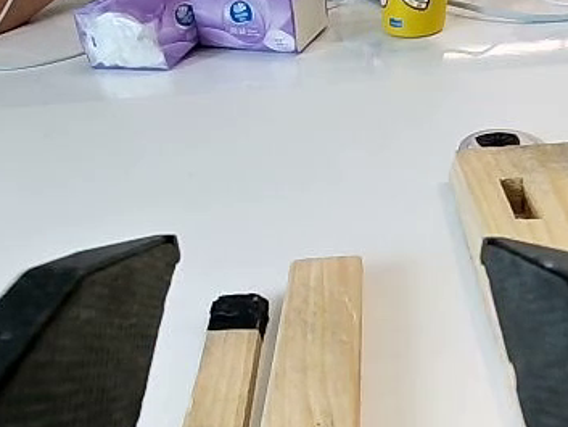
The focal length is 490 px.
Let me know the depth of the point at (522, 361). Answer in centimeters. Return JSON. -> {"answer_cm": 8.0}
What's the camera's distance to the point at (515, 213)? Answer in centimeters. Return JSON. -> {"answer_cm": 25.0}
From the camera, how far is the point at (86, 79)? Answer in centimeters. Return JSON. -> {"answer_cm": 52.4}
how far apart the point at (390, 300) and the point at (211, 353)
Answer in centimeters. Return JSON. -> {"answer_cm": 8.9}
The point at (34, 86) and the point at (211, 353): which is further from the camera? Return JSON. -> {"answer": "point at (34, 86)"}
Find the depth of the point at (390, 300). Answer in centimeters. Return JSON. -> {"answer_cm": 23.8}
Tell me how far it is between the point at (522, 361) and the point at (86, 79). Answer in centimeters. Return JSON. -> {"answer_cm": 53.2}
